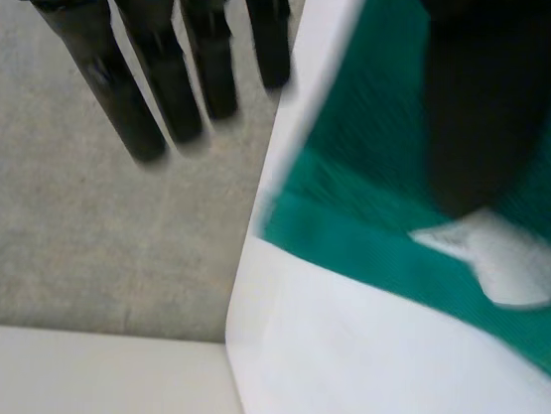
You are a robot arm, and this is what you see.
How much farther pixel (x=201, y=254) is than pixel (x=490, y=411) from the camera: 381 millimetres.
